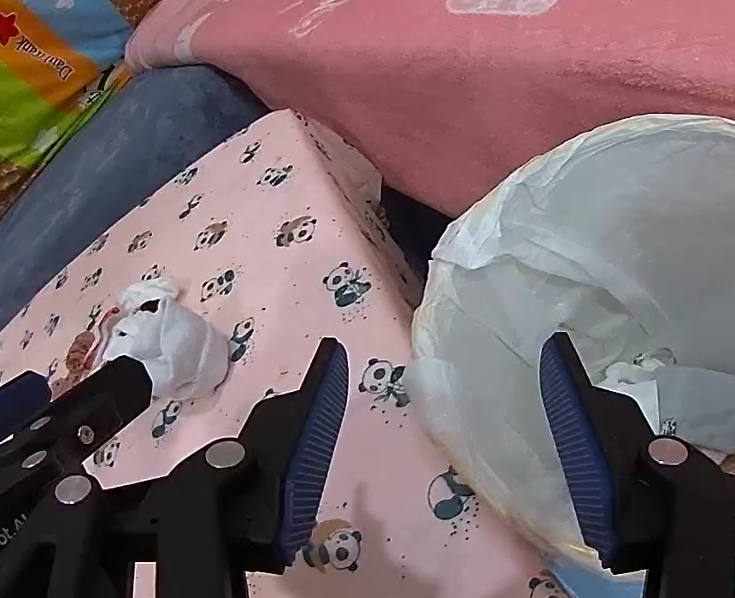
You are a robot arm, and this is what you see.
1. quick check: point (685, 268) or point (462, 219) closer to cam?
Point (462, 219) is in front.
2. Note to self: check how much farther point (250, 70) is from the camera than point (125, 278).
The gap is 18.4 centimetres.
3. Which one's nearer, point (407, 466) or point (237, 106)?
Going with point (407, 466).
4. is the camera less than 20 centimetres away from point (538, 346)
Return a boolean.
false
5. how far away is point (237, 106) from point (538, 346)
About 66.1 centimetres apart.
